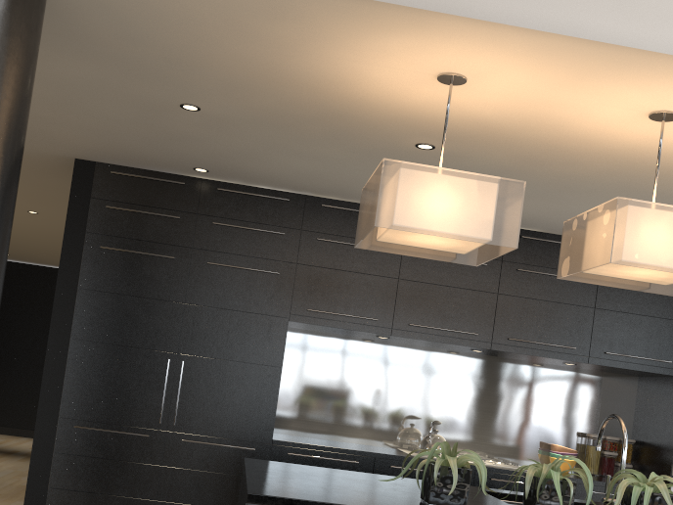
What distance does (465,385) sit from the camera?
668 cm

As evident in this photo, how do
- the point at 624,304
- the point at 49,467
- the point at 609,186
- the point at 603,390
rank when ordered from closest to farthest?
1. the point at 609,186
2. the point at 49,467
3. the point at 624,304
4. the point at 603,390

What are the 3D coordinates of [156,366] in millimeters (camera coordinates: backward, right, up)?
(-5750, -1213, -764)

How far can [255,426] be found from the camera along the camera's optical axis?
577cm

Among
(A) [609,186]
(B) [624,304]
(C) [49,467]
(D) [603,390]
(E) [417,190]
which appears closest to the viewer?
(E) [417,190]

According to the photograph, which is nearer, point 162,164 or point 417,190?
point 417,190

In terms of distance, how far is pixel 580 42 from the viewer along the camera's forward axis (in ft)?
10.2

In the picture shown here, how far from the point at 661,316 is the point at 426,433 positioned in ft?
6.32

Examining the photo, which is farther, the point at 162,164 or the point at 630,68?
the point at 162,164

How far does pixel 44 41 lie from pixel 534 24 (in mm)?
2065

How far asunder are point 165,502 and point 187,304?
52.6 inches

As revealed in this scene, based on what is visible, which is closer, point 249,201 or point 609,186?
point 609,186

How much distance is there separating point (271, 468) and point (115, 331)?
2.53 metres

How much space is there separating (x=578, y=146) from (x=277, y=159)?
1.81 m

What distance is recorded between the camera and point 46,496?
5566mm

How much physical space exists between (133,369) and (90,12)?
114 inches

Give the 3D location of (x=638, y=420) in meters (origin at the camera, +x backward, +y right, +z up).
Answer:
(-6.71, 2.38, -1.32)

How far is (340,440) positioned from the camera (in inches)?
256

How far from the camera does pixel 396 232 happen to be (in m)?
3.40

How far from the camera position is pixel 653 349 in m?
6.17

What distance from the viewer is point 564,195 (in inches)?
202

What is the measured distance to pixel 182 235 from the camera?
19.3 ft

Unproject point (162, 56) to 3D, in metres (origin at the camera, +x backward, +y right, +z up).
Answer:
(-3.78, -0.74, 0.83)
